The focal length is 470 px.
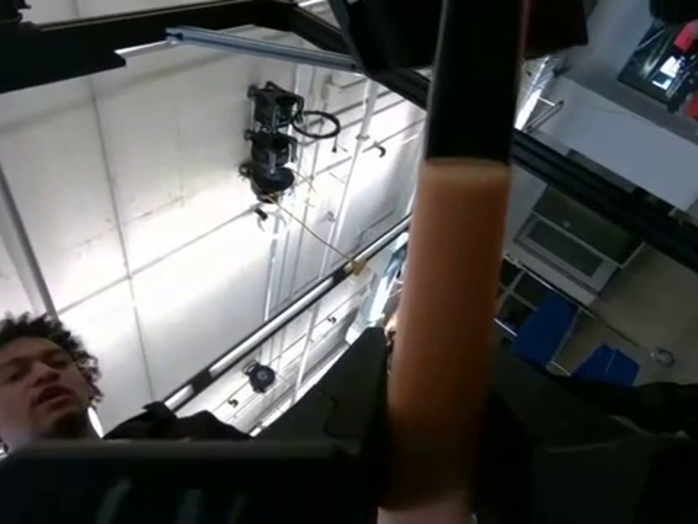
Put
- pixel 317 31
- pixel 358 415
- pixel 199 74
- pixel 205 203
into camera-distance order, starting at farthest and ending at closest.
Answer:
pixel 205 203 → pixel 199 74 → pixel 317 31 → pixel 358 415

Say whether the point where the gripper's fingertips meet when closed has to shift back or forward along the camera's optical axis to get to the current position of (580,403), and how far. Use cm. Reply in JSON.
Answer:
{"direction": "back", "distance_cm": 4.2}

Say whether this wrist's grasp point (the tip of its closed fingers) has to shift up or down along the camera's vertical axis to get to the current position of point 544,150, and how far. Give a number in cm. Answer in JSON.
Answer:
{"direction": "up", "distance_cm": 16.9}

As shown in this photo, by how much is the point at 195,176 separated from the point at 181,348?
124.5cm

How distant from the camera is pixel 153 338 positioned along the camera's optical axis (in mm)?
2845

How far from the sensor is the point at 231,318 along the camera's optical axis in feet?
11.207

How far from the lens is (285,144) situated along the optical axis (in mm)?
2665

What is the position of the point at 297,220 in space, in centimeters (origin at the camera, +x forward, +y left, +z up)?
(337.9, 36.7, 29.7)

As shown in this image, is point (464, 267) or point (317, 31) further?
point (317, 31)

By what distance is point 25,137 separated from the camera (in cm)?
170.7

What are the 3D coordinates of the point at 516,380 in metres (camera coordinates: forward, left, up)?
(0.074, -0.027, -0.019)

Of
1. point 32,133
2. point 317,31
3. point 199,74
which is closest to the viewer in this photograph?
point 317,31

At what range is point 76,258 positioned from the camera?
2.139 meters

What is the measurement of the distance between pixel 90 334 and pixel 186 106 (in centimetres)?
125.7

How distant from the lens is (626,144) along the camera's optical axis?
439.4 cm

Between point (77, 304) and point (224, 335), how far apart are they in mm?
1284

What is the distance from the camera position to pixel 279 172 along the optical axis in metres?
2.762

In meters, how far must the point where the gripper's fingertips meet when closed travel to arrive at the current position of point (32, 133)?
2.038

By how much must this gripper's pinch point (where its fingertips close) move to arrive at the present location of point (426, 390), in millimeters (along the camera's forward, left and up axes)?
(-38, 2, -1)

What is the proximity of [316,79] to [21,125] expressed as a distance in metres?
1.615

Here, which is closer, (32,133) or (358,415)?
(358,415)

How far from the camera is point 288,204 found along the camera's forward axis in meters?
3.219

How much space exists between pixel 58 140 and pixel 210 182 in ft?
2.764

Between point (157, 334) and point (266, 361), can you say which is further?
point (266, 361)

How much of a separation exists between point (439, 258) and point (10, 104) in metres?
2.009

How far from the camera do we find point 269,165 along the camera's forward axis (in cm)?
267.3

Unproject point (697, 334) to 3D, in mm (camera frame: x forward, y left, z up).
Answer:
(3402, -2614, -540)
